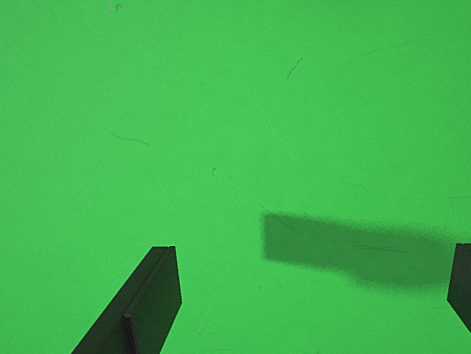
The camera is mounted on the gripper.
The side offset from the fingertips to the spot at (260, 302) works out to two centimetres left.
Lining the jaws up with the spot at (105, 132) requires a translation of eight centimetres left and four centimetres up.
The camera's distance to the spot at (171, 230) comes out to sixteen centimetres.
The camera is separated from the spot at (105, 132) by fourteen centimetres.
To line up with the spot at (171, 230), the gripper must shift left.
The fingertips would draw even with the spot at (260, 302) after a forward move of four centimetres.
